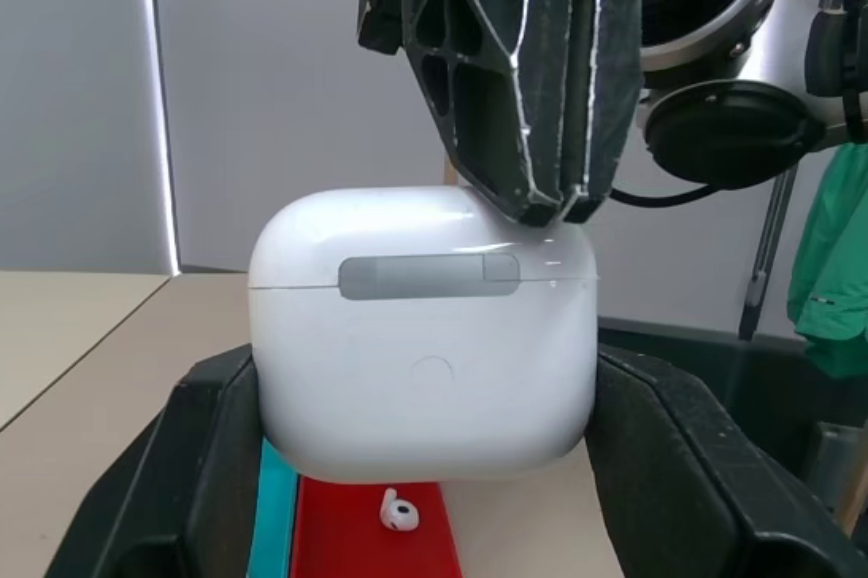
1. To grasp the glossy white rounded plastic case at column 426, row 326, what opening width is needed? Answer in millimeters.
49 mm, roughly.
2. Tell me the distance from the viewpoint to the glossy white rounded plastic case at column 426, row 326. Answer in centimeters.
8.6 cm.
